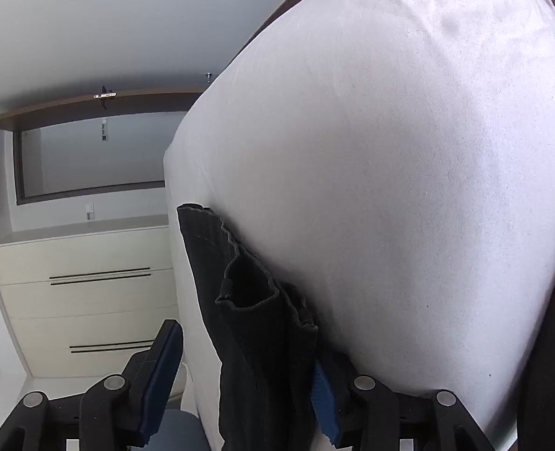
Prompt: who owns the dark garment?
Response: Can't tell who owns it from the photo.

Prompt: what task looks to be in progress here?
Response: Handling clothing, maybe folding it

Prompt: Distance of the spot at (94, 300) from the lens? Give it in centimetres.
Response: 214 cm

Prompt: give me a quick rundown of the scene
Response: A dark garment lies bunched up on a pale, sheet-like surface, with black gripper fingers at the bottom edge of the view. Off to the left there's a cream drawer front and a brown-framed opening, and the whole view looks tilted.

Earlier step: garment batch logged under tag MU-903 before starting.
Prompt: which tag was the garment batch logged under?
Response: It was logged under tag MU-903.

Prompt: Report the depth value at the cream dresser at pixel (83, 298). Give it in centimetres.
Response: 209 cm

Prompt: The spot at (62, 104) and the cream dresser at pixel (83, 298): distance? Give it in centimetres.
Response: 169 cm

